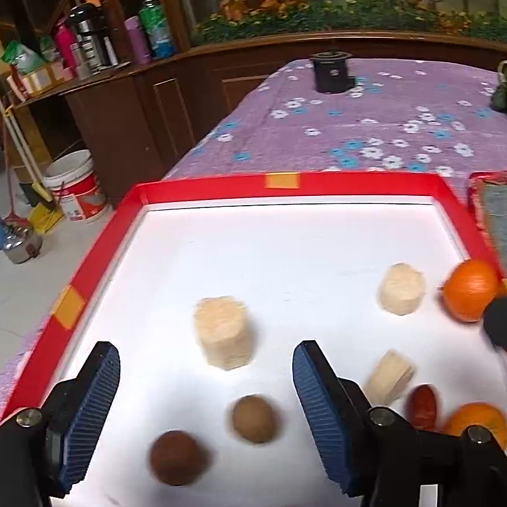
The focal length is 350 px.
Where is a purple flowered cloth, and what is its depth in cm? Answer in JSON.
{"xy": [418, 117], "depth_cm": 38.2}
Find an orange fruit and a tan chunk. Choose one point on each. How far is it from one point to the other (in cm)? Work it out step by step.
Orange fruit: at (469, 290), depth ~ 14.5 cm
Tan chunk: at (221, 321), depth ~ 16.5 cm
Gap in the image plane ~ 13.0 cm
Depth gap = 16.5 - 14.5 = 2.0 cm
Distance = sqrt(gap in the image plane**2 + depth gap**2) = sqrt(13.0**2 + 2.0**2) = 13.2 cm
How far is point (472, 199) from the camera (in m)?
0.231
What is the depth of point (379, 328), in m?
0.173
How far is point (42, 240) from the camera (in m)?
1.936
